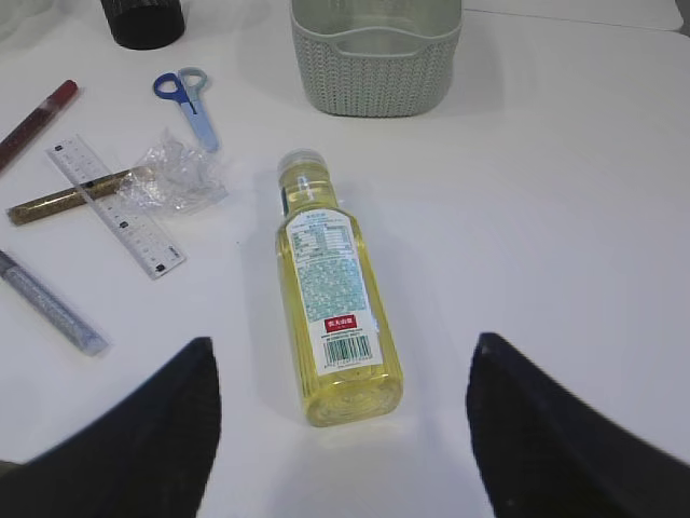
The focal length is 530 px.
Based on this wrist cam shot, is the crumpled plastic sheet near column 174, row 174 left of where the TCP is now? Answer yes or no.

Yes

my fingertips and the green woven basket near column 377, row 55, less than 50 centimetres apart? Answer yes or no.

Yes

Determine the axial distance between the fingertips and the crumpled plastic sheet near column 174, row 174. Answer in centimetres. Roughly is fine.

34 centimetres

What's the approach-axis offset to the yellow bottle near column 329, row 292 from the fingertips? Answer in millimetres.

173 millimetres

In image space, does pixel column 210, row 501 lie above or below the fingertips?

Below

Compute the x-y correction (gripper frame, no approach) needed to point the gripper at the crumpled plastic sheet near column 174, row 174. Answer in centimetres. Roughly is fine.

Left by 14 centimetres, down by 6 centimetres

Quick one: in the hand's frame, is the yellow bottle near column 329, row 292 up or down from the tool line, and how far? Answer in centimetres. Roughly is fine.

Down by 9 centimetres

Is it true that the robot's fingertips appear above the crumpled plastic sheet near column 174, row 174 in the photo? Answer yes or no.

No

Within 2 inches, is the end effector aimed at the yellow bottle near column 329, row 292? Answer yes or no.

No

